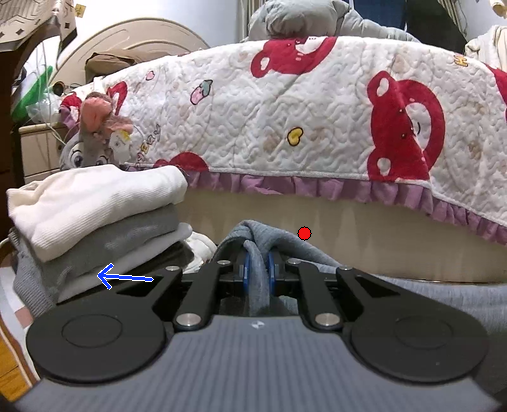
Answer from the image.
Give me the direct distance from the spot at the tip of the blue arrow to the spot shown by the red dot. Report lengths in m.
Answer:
0.433 metres
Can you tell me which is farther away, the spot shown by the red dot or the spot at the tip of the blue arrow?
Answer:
the spot shown by the red dot
